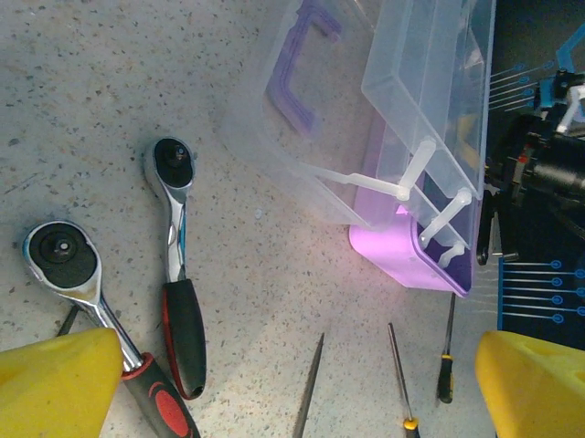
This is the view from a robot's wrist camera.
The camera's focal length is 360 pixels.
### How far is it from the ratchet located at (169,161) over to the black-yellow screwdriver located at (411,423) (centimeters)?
38.7

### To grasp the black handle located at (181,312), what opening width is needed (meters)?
0.022

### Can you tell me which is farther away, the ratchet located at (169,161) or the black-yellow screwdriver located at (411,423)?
black-yellow screwdriver

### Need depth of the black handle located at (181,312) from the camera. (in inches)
7.8

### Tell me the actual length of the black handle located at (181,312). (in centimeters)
6.5

